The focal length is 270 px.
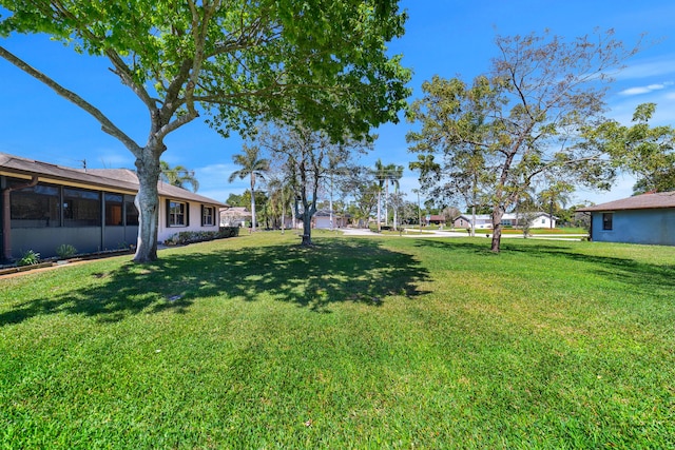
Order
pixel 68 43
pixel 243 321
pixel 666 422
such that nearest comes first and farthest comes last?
pixel 666 422 < pixel 243 321 < pixel 68 43

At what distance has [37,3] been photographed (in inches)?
188

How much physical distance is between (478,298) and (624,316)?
2.09 meters

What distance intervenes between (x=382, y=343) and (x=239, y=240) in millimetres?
16398

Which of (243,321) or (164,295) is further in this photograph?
(164,295)

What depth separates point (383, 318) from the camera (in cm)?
424

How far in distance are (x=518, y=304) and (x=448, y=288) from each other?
54.2 inches

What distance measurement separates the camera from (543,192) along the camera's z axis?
10.6 metres

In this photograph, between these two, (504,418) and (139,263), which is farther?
(139,263)

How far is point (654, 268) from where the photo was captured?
8.86 meters

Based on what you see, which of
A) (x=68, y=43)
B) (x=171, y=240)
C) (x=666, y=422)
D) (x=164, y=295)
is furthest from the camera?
(x=171, y=240)

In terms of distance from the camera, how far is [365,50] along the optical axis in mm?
6172

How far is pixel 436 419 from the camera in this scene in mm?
2162

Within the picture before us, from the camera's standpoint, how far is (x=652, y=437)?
6.54 ft

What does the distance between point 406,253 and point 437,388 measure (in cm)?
995

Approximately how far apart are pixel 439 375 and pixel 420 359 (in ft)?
1.03

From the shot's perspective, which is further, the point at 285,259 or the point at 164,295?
the point at 285,259

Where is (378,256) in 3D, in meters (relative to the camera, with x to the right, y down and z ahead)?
(1.63, 1.27, 11.01)

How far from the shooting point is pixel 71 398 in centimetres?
232

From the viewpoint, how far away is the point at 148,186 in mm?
7449

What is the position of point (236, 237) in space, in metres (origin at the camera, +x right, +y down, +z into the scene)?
(-8.12, 1.02, 22.08)

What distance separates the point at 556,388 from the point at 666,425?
660 mm

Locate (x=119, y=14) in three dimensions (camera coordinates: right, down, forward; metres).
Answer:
(-3.61, -3.50, 4.54)
